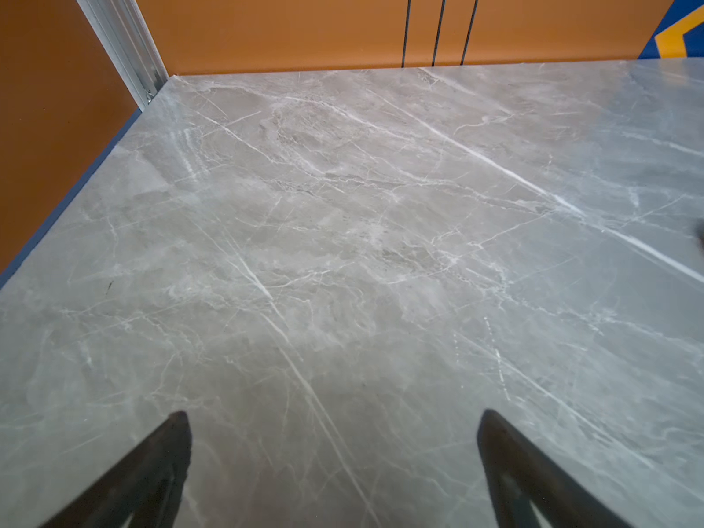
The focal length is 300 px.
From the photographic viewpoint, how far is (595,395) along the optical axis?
149 mm

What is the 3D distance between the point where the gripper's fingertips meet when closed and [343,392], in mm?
56

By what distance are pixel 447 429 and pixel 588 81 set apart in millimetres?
359

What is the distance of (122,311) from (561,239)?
0.284 m

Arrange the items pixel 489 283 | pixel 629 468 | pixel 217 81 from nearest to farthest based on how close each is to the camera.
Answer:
pixel 629 468
pixel 489 283
pixel 217 81

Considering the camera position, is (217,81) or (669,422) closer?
(669,422)

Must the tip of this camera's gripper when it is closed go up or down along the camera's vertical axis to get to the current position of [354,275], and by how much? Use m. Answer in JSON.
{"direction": "up", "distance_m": 0.042}

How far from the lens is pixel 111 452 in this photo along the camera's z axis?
137 mm

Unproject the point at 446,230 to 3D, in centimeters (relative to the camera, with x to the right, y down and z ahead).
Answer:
(6.5, -2.2, 20.7)

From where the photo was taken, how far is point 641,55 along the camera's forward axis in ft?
1.204

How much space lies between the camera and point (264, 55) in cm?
37.4

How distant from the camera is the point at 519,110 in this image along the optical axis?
28.7 centimetres

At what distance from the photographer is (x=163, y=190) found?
0.238 metres

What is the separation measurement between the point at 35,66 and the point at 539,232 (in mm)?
423

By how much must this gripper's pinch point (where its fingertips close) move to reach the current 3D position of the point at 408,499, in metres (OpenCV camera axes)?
(0.028, 0.044, 0.031)

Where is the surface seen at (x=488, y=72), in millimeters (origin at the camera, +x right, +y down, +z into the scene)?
(149, -196, 329)

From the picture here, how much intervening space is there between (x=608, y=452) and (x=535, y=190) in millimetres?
159

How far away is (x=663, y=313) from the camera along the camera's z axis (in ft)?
0.563

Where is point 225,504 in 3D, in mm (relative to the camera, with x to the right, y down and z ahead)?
(-55, 97, 126)

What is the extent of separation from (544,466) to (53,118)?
1.314ft

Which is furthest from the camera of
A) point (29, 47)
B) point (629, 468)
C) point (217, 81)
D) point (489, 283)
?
point (217, 81)

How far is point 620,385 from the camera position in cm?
15.1

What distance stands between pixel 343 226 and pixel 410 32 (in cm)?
28.5

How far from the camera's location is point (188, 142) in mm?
275

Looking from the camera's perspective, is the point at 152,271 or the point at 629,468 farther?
the point at 152,271

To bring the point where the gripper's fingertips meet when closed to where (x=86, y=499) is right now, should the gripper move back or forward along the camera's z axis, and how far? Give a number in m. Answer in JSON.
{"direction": "back", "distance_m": 0.039}

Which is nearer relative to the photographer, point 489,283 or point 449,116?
point 489,283
